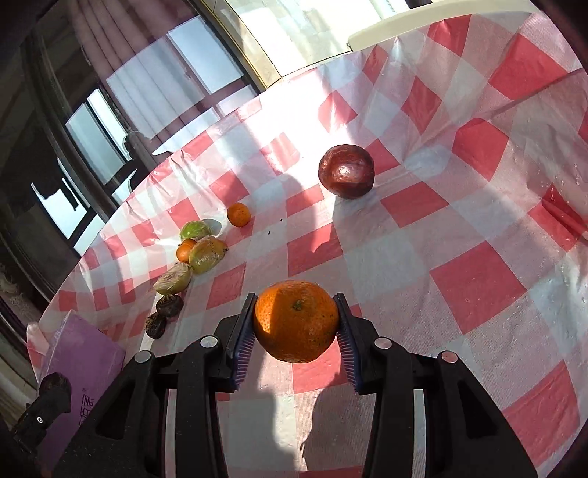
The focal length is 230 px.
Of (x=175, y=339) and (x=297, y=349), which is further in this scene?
(x=175, y=339)

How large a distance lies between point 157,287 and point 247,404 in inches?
9.30

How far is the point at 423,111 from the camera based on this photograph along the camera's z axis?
0.195 meters

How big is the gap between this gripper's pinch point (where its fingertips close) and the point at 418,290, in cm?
8.3

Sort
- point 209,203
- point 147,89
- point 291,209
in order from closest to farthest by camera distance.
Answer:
point 291,209
point 209,203
point 147,89

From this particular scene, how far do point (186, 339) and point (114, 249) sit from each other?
369 mm

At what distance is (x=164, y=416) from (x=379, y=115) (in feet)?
1.164

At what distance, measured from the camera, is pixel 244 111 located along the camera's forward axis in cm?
31.6

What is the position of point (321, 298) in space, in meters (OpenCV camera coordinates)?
(0.011, 0.023, 0.097)

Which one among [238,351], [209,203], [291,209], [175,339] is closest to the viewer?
[238,351]

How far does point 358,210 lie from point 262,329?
0.183 metres

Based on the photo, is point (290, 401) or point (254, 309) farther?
point (290, 401)

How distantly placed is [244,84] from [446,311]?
68.6 centimetres

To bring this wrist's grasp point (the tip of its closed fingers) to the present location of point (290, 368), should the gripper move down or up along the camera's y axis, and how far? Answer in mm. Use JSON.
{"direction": "down", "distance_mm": 48}

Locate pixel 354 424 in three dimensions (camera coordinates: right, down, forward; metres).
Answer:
(0.032, 0.098, 0.092)

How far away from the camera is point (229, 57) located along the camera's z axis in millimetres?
454

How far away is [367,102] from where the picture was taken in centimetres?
27.1

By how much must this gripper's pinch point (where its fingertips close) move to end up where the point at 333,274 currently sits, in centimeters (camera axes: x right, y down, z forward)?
(3.1, -1.2, 5.9)

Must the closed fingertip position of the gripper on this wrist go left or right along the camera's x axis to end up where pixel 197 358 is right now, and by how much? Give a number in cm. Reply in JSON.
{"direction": "left", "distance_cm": 3.4}

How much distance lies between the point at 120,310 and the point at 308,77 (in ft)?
1.985

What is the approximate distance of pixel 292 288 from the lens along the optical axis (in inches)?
3.87

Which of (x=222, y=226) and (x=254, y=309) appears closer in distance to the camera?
(x=254, y=309)

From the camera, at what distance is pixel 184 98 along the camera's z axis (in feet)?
1.678

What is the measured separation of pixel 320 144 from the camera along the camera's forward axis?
32.9 cm

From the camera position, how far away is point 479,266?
0.118 meters

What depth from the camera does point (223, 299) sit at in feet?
0.778

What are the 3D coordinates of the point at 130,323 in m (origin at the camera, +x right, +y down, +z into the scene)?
(-0.308, 0.147, 0.323)
